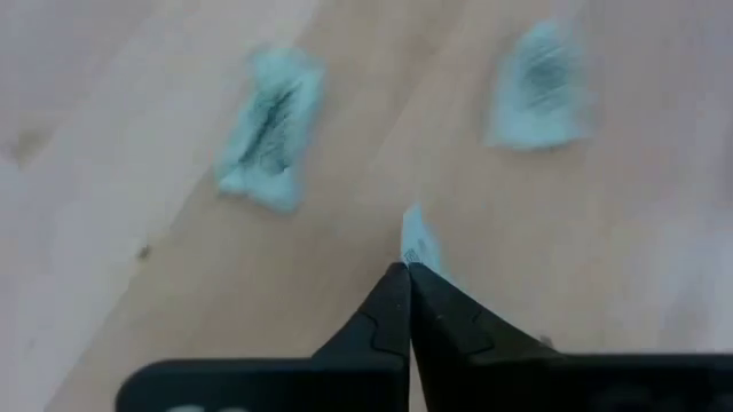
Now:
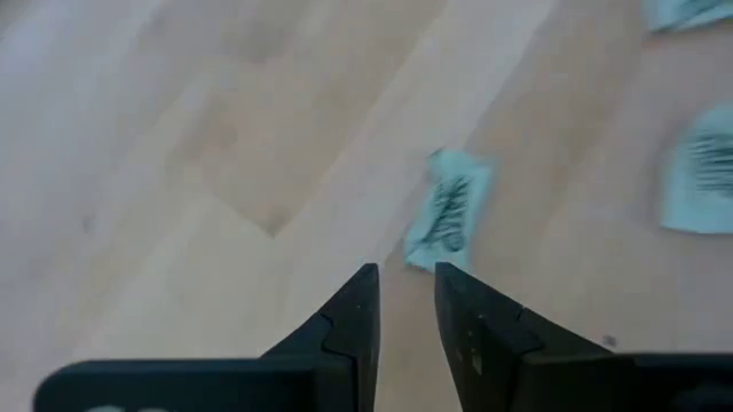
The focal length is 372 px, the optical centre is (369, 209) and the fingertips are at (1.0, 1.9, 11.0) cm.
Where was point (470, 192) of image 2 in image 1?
[296, 101]
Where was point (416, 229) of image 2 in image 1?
[231, 147]
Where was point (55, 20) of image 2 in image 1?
out of view
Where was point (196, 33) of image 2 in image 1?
out of view
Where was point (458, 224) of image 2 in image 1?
[282, 140]
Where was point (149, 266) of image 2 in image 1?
out of view
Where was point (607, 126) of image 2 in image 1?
[445, 34]
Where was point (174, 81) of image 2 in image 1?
out of view
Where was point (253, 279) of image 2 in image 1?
out of view
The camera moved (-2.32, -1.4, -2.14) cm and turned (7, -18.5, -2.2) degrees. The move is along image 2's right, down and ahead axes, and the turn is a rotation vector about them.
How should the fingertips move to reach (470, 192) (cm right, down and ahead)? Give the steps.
Same point in image 1: (296, 101)
Lens distortion: small
Without the rotation = (296, 101) rotated by (-7, 18.5, 2.2) degrees = (421, 150)
Disparity in x = 421 - 470 = -49 px
Pixels from centre = 421 - 369 = 52 px
Depth = (focal length * move right - pixels from centre * move ahead) / disparity = (372 * (-2.32) - 52 * (-2.14)) / (-49) = (-863.04 - (-111.28)) / (-49) = -751.76 / (-49) = 15.3 cm
Right of the camera = (x - centre x) * depth / focal length = (470 - 369) * 15.3 / 372 = 4.2 cm
Down from the camera = (y - centre y) * depth / focal length = (192 - 209) * 15.3 / 372 = -0.7 cm
From the fingertips = (right, down, depth) - fingertips = (4.2, -0.7, 15.3) - (1.0, 1.9, 11.0) = (3.2, -2.6, 4.3) cm
Would closing now pinch that exact spot? no
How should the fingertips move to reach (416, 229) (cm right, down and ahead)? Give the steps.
Same point in image 1: (231, 147)
Lens distortion: small
Without the rotation = (231, 147) rotated by (-7, 18.5, 2.2) degrees = (359, 193)
Disparity in x = 359 - 416 = -57 px
Pixels from centre = 359 - 369 = -10 px
Depth = (focal length * move right - pixels from centre * move ahead) / disparity = (372 * (-2.32) - (-10) * (-2.14)) / (-57) = (-863.04 - 21.4) / (-57) = -884.44 / (-57) = 15.5 cm
Right of the camera = (x - centre x) * depth / focal length = (416 - 369) * 15.5 / 372 = 2.0 cm
Down from the camera = (y - centre y) * depth / focal length = (229 - 209) * 15.5 / 372 = 0.8 cm
From the fingertips = (right, down, depth) - fingertips = (2.0, 0.8, 15.5) - (1.0, 1.9, 11.0) = (1.0, -1.1, 4.5) cm
Would closing now pinch that exact spot? no
